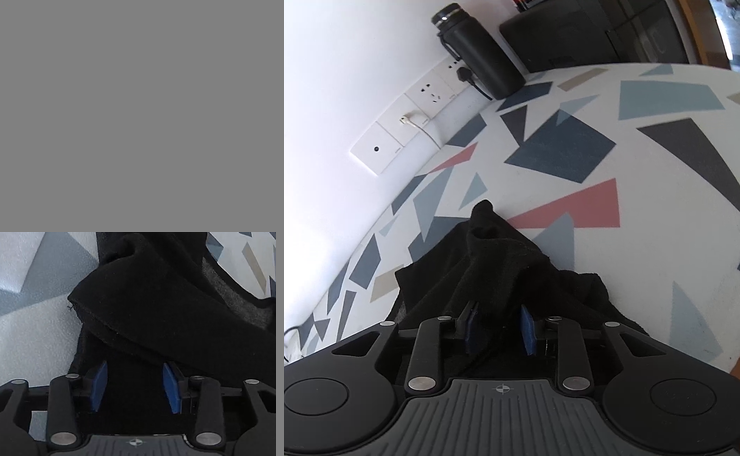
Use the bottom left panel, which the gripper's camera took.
The surface at [52, 262] and the surface at [144, 272] sit about 2.7 inches from each other.
From the surface at [84, 350] to the surface at [77, 263] it is 2.8 inches.
Checking the surface at [52, 262] against the surface at [265, 280], the one with less depth is the surface at [52, 262].
The distance from the camera to the surface at [84, 350] is 6.3 inches.
The distance between the camera and the surface at [131, 286] comes out to 6.5 inches.
The camera is separated from the surface at [77, 263] by 7.2 inches.
